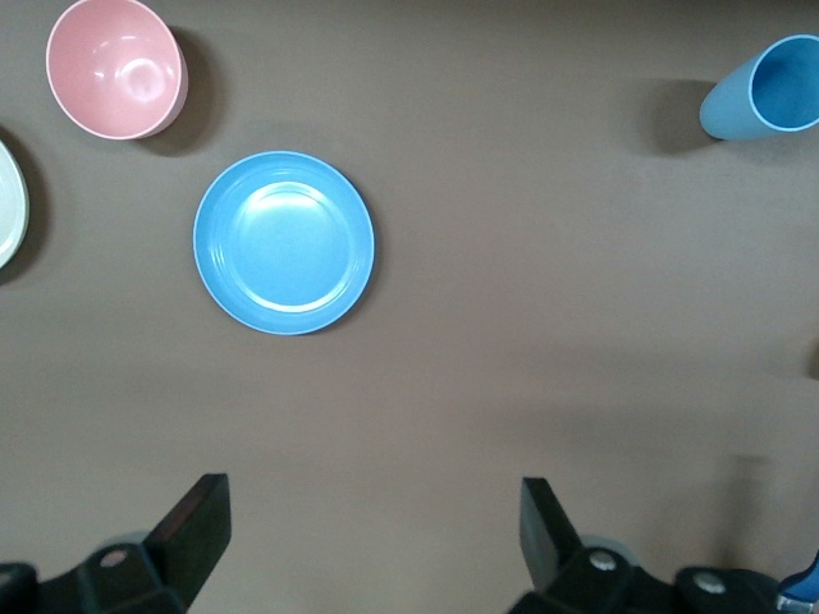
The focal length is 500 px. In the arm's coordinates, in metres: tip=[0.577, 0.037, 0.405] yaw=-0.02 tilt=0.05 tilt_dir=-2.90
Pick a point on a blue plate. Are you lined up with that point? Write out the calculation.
Blue plate: at (283, 242)
Spot straight below the gripper: (415, 316)
Gap right in the image: about -0.145 m
Gap up in the image: about 0.085 m
Image right, in the arm's axes = (cos(yaw), sin(yaw)) = (cos(-0.02), sin(-0.02)) = (1.000, -0.020)
Image up, in the arm's axes = (-sin(yaw), cos(yaw)) = (0.020, 1.000)
Move = gap right * image right + gap up * image up = -0.145 * (1.000, -0.020) + 0.085 * (0.020, 1.000) = (-0.143, 0.088) m
New position = tip + move = (0.577, 0.037) + (-0.143, 0.088) = (0.434, 0.125) m
Distance to move = sqrt((-0.143)^2 + 0.088^2) = 0.168 m
Lined up (within 0.02 m)? 0.168 >= 0.02, so no
